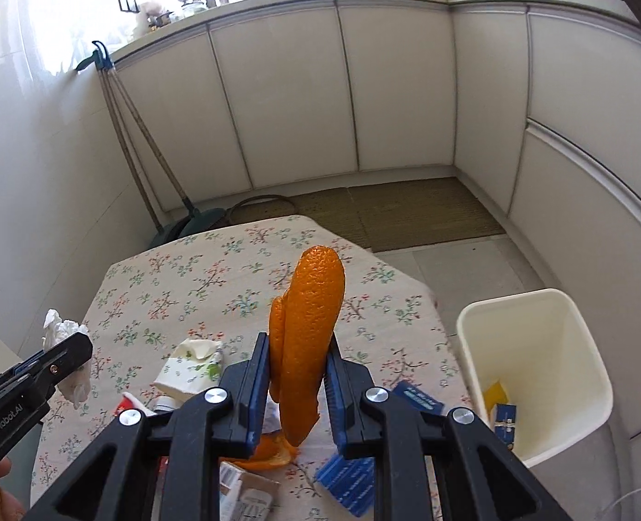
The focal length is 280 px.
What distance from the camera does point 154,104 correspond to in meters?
0.755

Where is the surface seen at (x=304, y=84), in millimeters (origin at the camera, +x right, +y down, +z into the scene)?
(-41, -581, 805)

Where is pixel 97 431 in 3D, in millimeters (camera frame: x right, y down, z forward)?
(-303, 235, 245)

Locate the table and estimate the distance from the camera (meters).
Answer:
[191, 290], 0.417 meters

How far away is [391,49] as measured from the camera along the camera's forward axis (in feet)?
2.413

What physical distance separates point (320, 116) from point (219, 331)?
2.647ft

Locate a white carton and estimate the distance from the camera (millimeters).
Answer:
(187, 369), 293 millimeters

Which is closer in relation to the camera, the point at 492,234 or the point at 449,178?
the point at 492,234

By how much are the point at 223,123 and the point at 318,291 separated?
95.3 cm

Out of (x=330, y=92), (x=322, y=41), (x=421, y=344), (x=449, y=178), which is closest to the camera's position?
(x=421, y=344)

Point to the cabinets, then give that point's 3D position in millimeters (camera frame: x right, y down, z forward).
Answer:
(394, 88), at (268, -598, 834)

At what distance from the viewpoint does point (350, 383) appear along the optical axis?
89mm

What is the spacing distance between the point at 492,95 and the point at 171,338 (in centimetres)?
101.5

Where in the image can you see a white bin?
(532, 373)

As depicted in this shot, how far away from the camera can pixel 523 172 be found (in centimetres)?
62.3

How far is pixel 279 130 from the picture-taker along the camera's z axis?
0.909 meters

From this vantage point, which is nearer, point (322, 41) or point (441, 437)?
point (441, 437)

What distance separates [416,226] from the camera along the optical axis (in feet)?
2.974

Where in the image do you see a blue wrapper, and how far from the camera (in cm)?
(348, 484), 18.2 cm

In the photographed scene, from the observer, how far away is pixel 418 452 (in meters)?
0.056

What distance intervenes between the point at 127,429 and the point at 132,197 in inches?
39.94

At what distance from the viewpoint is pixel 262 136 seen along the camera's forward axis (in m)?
0.916
